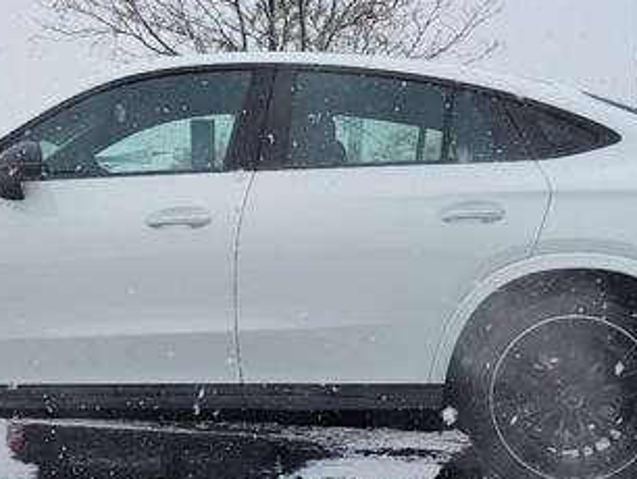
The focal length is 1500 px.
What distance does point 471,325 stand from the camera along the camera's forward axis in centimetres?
615

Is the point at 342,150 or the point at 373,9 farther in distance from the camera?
the point at 373,9

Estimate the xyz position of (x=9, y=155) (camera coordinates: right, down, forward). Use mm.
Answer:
(-1268, -348, 6100)

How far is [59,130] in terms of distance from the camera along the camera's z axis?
6.37m

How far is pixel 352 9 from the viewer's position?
24664 mm

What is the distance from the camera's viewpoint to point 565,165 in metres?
6.26

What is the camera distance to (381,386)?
6139mm

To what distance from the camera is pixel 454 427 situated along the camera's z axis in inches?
246

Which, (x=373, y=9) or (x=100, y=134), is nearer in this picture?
(x=100, y=134)

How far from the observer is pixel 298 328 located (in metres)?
6.11

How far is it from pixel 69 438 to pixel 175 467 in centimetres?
105

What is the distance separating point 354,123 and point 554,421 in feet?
4.87

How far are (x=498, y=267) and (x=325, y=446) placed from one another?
6.53ft

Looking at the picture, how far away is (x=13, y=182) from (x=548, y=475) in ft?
8.18

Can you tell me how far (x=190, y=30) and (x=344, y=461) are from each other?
18395 millimetres

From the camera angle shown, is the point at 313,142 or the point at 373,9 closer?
the point at 313,142

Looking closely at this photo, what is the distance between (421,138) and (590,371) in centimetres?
118

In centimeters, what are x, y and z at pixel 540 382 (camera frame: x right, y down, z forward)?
(90, 58, 615)

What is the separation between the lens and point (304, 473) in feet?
22.4

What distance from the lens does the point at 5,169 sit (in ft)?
20.1

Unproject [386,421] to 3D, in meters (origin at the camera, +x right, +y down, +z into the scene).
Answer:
(0.28, 0.76, 6.27)
